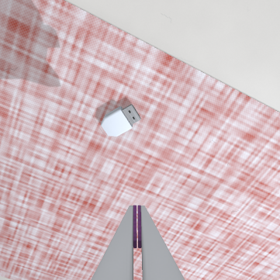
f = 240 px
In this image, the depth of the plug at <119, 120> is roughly 185 mm.
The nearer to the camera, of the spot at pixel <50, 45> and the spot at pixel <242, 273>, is the spot at pixel <50, 45>.
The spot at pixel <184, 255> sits 264 mm from the camera.
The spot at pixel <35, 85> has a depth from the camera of 183 mm.
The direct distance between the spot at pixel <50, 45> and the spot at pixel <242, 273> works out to 308 mm.
